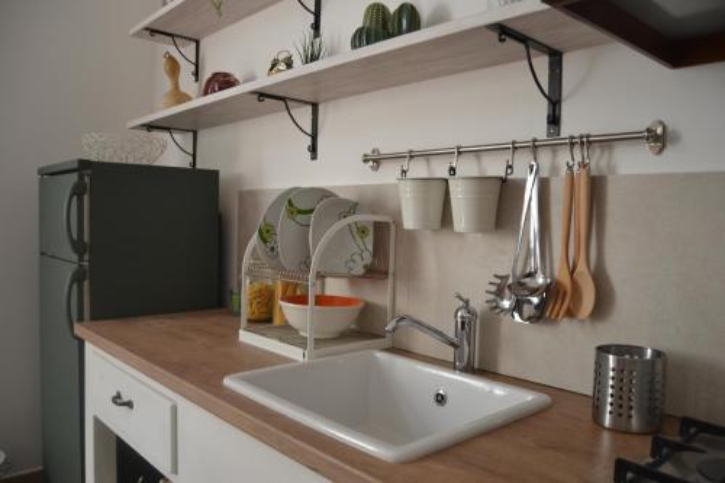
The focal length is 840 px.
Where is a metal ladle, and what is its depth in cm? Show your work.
Location: (534, 274)
Opposite edges: (529, 322), (535, 139)
Size in pixels = √((535 − 529)² + (322 − 139)²) = 183 px
Real size ≈ 36.0 cm
Depth = focal length × real size ÷ size in pixels = 840 × 36.0 ÷ 183 = 165.2 cm
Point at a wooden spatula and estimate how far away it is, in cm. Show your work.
Location: (582, 260)
Opposite edges: (582, 318), (586, 164)
Size in pixels = √((586 − 582)² + (318 − 164)²) = 154 px
Real size ≈ 29.1 cm
Depth = focal length × real size ÷ size in pixels = 840 × 29.1 ÷ 154 = 158.7 cm
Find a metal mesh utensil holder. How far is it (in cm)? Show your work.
Location: (628, 387)
Opposite edges: (627, 345), (631, 431)
Size in pixels = √((631 − 627)² + (431 − 345)²) = 86 px
Real size ≈ 14.4 cm
Depth = focal length × real size ÷ size in pixels = 840 × 14.4 ÷ 86 = 140.7 cm
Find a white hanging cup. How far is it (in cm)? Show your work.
Location: (474, 199)
Opposite edges: (460, 148), (473, 232)
Size in pixels = √((473 − 460)² + (232 − 148)²) = 85 px
Real size ≈ 17.2 cm
Depth = focal length × real size ÷ size in pixels = 840 × 17.2 ÷ 85 = 170.0 cm
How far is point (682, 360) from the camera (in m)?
1.48
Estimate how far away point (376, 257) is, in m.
2.04
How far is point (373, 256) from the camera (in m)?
2.04
